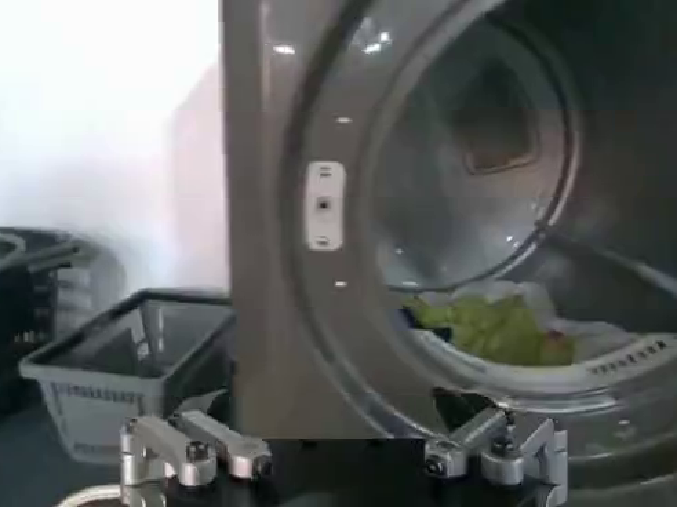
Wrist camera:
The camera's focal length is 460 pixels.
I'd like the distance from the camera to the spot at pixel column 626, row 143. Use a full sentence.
By my estimate, the spot at pixel column 626, row 143 is 10.5 cm from the camera.
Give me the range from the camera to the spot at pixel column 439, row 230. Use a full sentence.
Looking through the camera, the spot at pixel column 439, row 230 is about 12.8 cm away.
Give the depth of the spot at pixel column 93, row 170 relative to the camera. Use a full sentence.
In camera coordinates, the spot at pixel column 93, row 170 has a depth of 12.7 cm.
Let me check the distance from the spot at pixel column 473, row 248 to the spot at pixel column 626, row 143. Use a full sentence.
The spot at pixel column 626, row 143 lies at a distance from the spot at pixel column 473, row 248 of about 4.2 cm.
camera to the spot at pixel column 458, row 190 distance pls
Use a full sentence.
The camera sees the spot at pixel column 458, row 190 at a depth of 12.6 cm.
